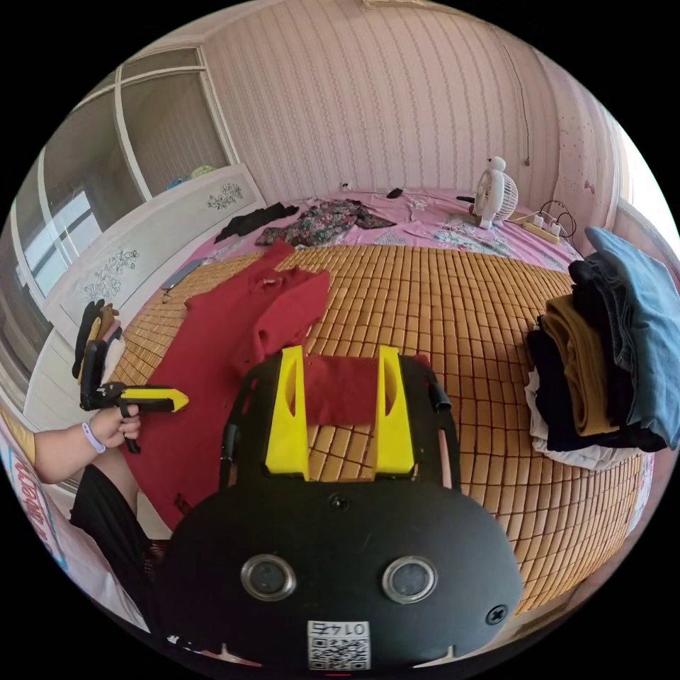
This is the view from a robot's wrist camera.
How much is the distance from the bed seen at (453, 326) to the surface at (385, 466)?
roughly 0.34 metres
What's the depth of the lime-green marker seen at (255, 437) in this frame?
no lime-green marker visible
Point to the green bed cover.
no green bed cover in view
